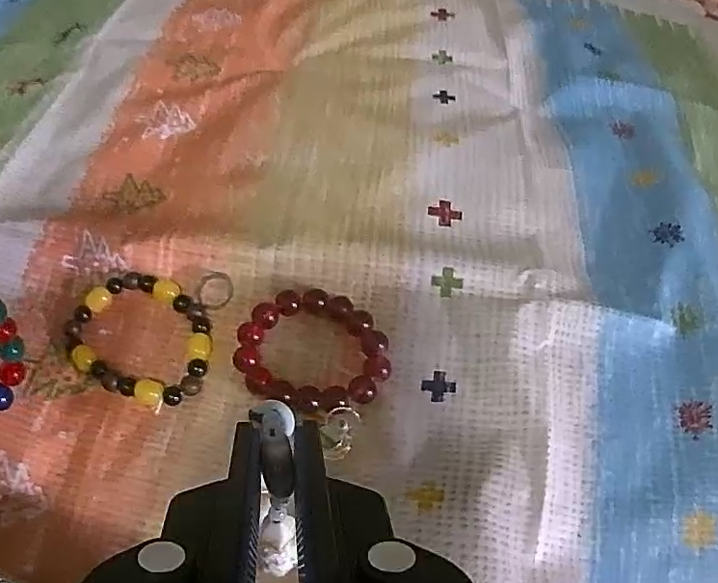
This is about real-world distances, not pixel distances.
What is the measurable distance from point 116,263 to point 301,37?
25.5cm

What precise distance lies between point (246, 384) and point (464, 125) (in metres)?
0.229

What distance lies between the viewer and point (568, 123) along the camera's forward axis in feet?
1.314

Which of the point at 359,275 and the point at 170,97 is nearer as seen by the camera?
the point at 359,275

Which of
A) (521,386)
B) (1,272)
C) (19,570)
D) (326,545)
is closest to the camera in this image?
(326,545)

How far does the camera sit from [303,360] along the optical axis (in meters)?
0.285

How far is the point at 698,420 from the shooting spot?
0.268 m

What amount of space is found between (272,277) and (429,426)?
0.112 meters

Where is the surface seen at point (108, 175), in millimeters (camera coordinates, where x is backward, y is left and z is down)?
(-353, 159, -76)

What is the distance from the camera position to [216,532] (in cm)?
8.5

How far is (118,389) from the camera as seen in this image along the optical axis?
270mm

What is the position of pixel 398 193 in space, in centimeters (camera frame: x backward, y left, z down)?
(-34.7, -2.4, -5.8)

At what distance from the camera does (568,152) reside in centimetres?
38.1

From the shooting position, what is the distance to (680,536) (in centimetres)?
23.6

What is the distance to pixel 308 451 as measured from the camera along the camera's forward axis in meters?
0.111

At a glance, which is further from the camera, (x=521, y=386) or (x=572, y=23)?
(x=572, y=23)

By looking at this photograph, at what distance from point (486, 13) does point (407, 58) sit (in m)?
0.115

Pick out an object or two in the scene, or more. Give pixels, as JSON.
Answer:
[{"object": "pale white bead bracelet", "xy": [279, 541]}]
